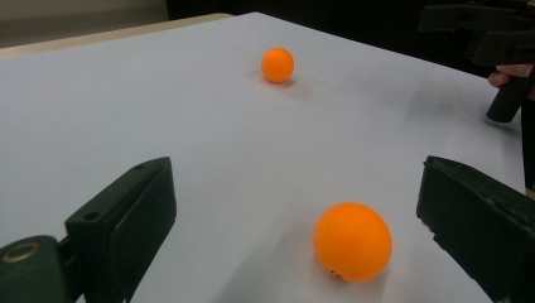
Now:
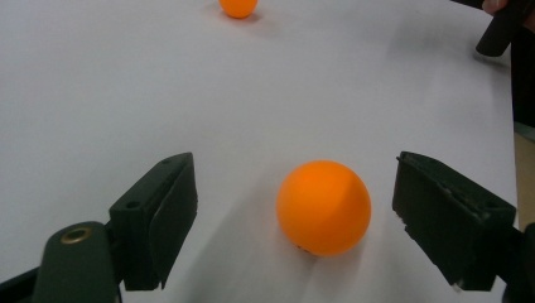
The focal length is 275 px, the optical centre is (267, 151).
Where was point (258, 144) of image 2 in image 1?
[294, 187]
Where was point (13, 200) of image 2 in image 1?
hidden
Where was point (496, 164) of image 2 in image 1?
hidden
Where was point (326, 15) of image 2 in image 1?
[350, 82]
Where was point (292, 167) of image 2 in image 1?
[323, 208]
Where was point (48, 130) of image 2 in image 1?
[129, 166]
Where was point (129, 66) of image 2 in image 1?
[189, 118]
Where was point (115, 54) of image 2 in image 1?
[178, 108]
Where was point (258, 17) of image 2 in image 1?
[293, 82]
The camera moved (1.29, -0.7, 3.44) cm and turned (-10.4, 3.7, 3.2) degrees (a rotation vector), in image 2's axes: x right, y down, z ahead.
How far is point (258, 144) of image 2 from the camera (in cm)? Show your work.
Match in image 1: (294, 187)
Lens distortion: small
Corrected for the turn = (294, 187) rotated by (10.4, -3.7, -3.2) degrees = (277, 136)
Parallax in x = 277 - 258 = 19 px
Pixels from centre = 277 - 267 = 10 px
Depth = (focal length * move right - pixels from centre * move ahead) / parallax = (275 * 1.29 - 10 * 3.44) / 19 = (354.75 - 34.4) / 19 = 320.35 / 19 = 16.9 cm
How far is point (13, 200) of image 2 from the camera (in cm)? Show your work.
Match in image 1: hidden, so can't triangulate
Estimated depth ~ 12.7 cm
